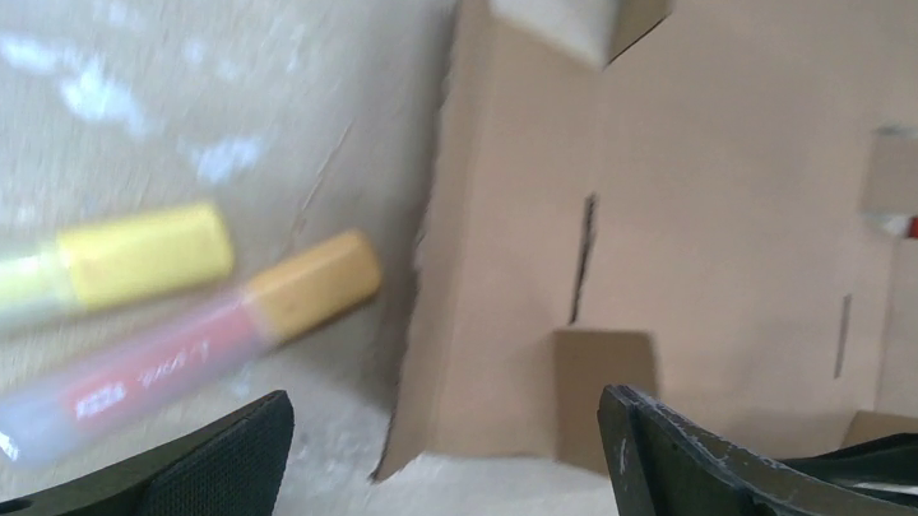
* **claw tip to the lid seen at x=135, y=258 distance (centimetres):** 9.8
* **the box seen at x=661, y=179 L/R:** right
* **fingertips to the box seen at x=661, y=179 along approach axis (centimetres):** 15.7
